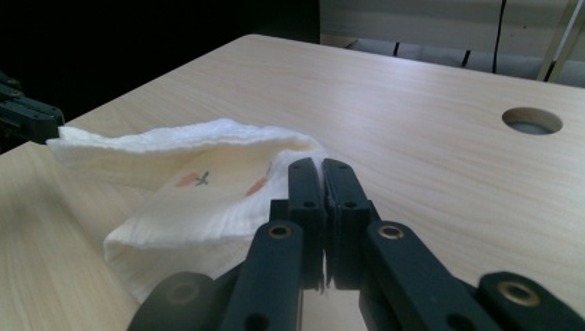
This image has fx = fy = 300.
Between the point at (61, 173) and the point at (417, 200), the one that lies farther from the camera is the point at (61, 173).
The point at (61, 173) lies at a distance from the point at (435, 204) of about 17.0 in.
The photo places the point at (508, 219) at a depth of 8.8 in.
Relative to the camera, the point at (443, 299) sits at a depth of 1.9 in.
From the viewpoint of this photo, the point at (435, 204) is 9.7 in away.
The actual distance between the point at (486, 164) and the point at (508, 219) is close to 2.4 in.
